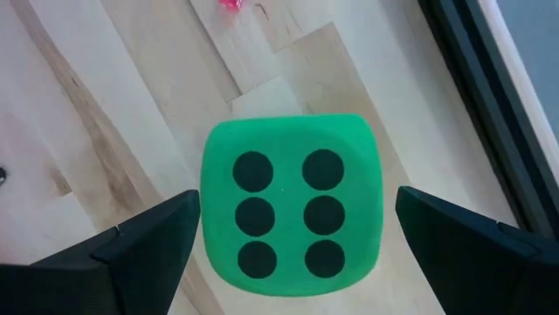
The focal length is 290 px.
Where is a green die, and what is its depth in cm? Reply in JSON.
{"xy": [292, 189], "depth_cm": 11.8}
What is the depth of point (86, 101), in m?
0.199
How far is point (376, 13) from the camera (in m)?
0.182
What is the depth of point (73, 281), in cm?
4.9
